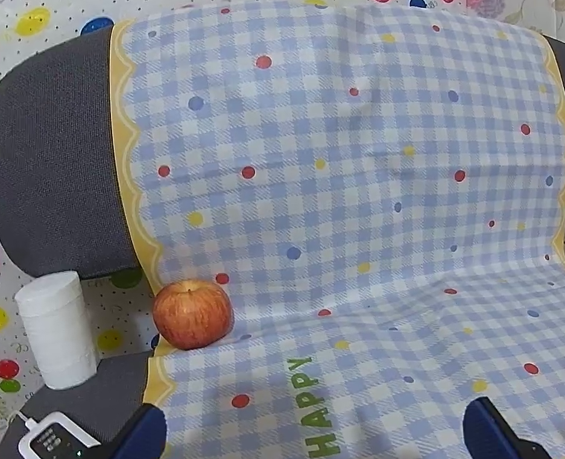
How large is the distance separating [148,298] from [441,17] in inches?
22.68

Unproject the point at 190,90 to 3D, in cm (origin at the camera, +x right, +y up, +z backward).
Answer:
(-9.2, 14.3, -34.9)

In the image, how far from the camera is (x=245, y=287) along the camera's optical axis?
1.355 ft

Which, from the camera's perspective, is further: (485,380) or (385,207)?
(385,207)

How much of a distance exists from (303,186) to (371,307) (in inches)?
6.32

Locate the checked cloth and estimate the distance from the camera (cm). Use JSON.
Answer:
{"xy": [345, 236], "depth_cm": 40.7}

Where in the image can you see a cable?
(28, 421)

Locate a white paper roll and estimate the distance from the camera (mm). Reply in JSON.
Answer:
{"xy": [57, 329], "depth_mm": 305}

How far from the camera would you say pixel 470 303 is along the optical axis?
14.51 inches

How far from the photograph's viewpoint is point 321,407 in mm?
263

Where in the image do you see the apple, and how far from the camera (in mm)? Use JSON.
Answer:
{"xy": [193, 314], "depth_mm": 347}

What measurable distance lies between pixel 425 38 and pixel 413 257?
278mm

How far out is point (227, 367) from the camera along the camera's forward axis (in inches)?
12.99

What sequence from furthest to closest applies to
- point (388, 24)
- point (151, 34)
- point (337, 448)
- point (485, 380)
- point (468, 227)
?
1. point (468, 227)
2. point (388, 24)
3. point (151, 34)
4. point (485, 380)
5. point (337, 448)

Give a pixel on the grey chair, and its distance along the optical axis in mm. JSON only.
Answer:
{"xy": [56, 139], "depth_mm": 334}

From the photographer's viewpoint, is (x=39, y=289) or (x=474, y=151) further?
(x=474, y=151)

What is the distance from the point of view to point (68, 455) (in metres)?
0.218

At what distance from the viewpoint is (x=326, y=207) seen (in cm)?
38.9

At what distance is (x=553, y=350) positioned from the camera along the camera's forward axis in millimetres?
280

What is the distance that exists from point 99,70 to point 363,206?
1.065 ft

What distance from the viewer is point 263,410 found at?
272mm

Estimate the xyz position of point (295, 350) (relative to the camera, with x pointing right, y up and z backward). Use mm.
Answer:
(12, -113, -335)
